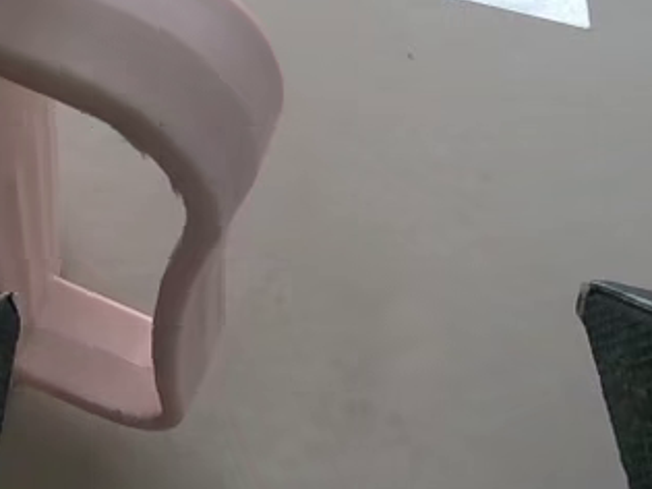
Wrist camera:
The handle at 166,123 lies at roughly 7.1 centimetres from the camera.
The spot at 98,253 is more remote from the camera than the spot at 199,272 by 4.4 centimetres.
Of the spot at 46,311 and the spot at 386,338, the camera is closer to the spot at 46,311.
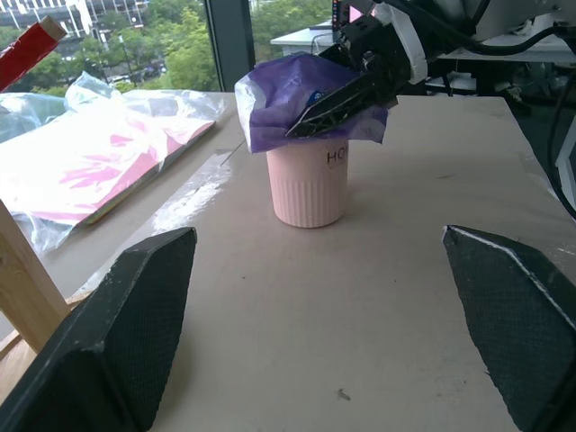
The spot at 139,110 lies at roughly 58.4 centimetres from the camera.
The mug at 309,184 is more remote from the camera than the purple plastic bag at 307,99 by 5.4 centimetres.
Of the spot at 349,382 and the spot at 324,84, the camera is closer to the spot at 349,382.
